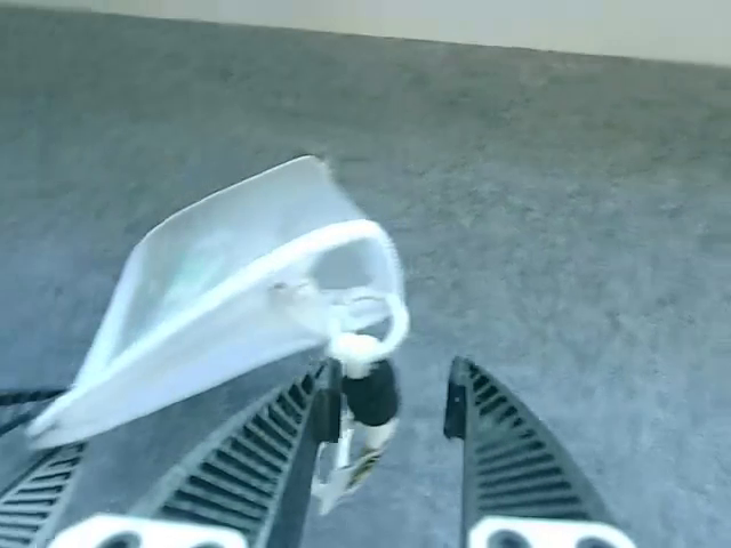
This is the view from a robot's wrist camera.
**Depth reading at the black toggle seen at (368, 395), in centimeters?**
13.4cm

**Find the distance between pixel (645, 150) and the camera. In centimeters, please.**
34.5cm

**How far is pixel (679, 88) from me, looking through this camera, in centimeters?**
37.1cm

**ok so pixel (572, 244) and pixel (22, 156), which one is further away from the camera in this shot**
pixel (22, 156)

